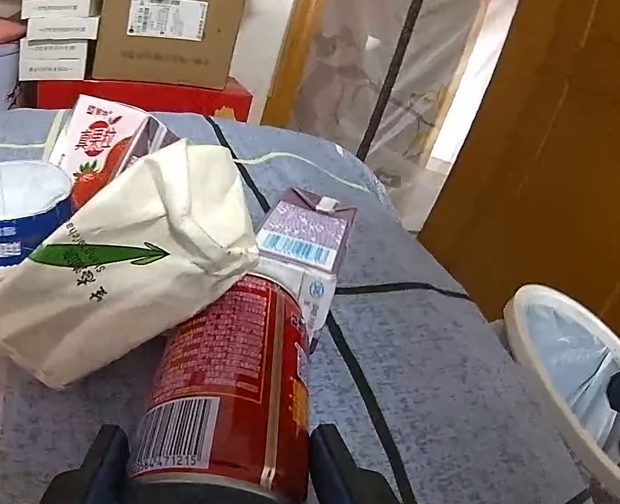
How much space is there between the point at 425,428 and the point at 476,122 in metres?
1.484

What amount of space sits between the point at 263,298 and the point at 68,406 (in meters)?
0.081

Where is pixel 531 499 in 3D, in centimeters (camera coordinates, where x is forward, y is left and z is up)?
(16.0, -11.6, -11.1)

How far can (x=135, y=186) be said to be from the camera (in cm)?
11.2

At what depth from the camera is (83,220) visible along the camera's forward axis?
0.106 meters

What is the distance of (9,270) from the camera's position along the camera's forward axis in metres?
0.119

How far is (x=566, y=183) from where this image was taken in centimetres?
97.8

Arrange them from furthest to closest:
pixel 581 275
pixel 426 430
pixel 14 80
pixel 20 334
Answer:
pixel 581 275 > pixel 14 80 > pixel 426 430 > pixel 20 334

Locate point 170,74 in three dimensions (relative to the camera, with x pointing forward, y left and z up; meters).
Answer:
(0.672, 0.226, 0.321)

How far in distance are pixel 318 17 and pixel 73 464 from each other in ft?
3.158

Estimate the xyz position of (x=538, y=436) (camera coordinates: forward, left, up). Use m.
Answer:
(0.199, -0.136, -0.095)

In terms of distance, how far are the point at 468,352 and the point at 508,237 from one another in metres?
1.081

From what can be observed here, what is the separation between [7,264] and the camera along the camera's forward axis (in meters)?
0.117

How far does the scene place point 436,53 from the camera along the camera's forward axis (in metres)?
1.266

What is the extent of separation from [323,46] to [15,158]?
1084mm

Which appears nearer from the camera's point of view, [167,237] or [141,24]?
[167,237]

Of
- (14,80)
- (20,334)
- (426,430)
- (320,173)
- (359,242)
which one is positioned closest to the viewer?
(20,334)

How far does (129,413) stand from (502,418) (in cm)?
18.8

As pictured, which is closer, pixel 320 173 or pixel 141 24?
pixel 320 173

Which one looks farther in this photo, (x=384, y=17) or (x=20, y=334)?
(x=384, y=17)

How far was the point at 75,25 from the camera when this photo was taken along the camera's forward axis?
538 millimetres

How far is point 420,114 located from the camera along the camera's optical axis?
1392 millimetres

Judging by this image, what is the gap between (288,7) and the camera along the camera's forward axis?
2.683 feet
